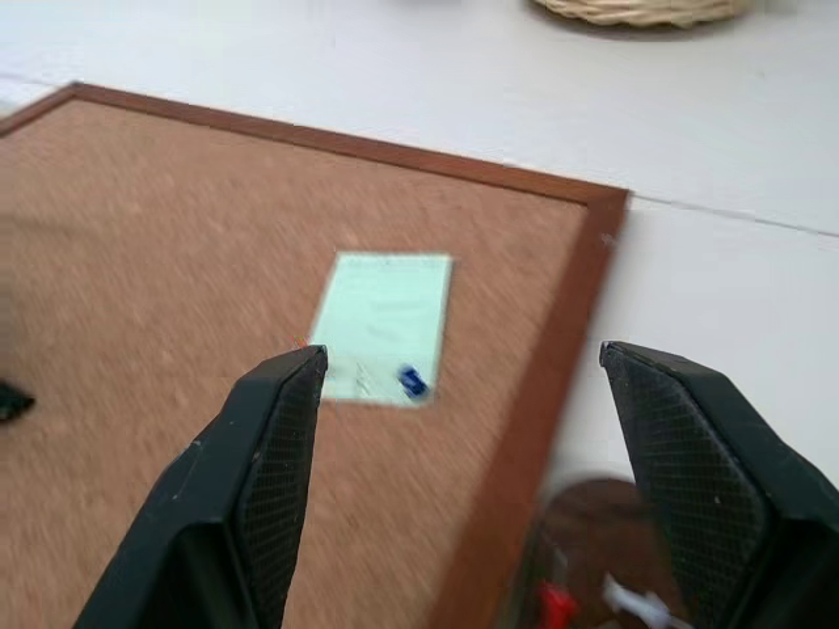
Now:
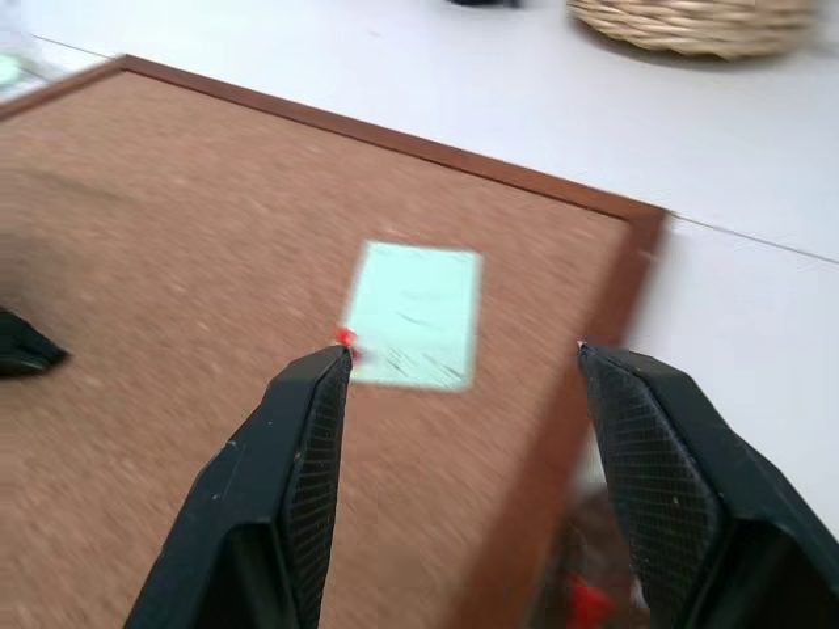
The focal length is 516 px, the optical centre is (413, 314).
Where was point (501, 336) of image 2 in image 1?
[464, 337]
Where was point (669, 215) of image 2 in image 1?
[627, 195]
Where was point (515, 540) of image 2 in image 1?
[486, 544]
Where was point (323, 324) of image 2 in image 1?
[286, 342]
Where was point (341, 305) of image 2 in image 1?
[304, 322]
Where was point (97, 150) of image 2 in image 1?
[51, 184]
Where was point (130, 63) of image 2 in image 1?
[79, 90]
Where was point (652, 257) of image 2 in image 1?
[613, 240]
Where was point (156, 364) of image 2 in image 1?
[122, 401]
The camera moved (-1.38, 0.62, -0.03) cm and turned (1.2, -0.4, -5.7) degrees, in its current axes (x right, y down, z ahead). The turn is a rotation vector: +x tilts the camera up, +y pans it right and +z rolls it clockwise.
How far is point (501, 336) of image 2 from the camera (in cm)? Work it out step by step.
Match in image 1: (464, 337)
Lens distortion: small
Without the rotation = (464, 337) rotated by (-1.2, 0.4, 5.7) degrees = (465, 353)
Disparity in x = 465 - 501 = -36 px
Pixels from centre = 465 - 413 = 52 px
Depth = (focal length * move right - pixels from centre * move ahead) / disparity = (516 * (-1.38) - 52 * (-0.03)) / (-36) = (-712.08 - (-1.56)) / (-36) = -710.52 / (-36) = 19.7 cm
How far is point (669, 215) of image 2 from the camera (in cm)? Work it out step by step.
Match in image 1: (627, 195)
Lens distortion: small
Without the rotation = (627, 195) rotated by (-1.2, 0.4, 5.7) degrees = (641, 228)
Disparity in x = 641 - 669 = -28 px
Pixels from centre = 641 - 413 = 228 px
Depth = (focal length * move right - pixels from centre * move ahead) / disparity = (516 * (-1.38) - 228 * (-0.03)) / (-28) = (-712.08 - (-6.84)) / (-28) = -705.24 / (-28) = 25.2 cm
